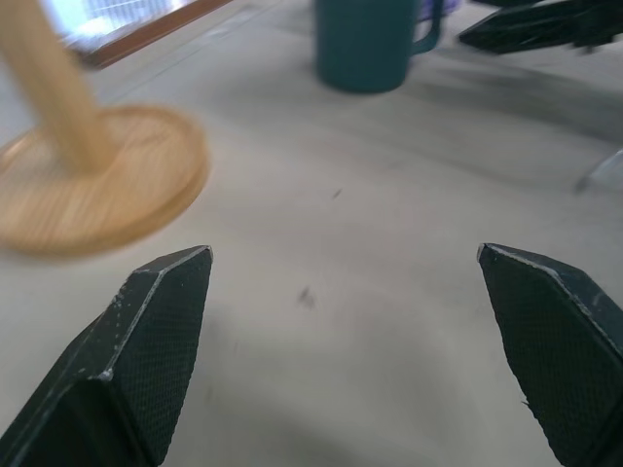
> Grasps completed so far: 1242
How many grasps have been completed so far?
1242 grasps
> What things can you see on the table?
A round wooden stand, a mug, some dark objects
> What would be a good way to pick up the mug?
Grip it gently by its handle
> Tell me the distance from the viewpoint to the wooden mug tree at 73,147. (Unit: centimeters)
18.8
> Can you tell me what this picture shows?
A gripper's two dark jaws reach over a pale, marked tabletop with a round-based wooden stand and a dark green mug in the blurry background.
